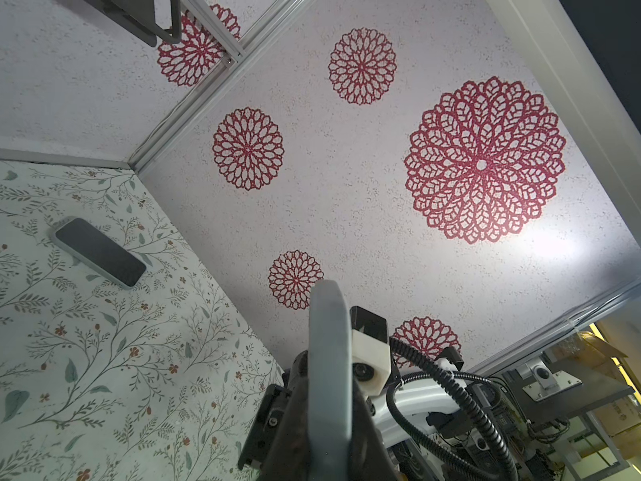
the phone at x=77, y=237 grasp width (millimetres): 66
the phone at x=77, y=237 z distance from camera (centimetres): 48.1
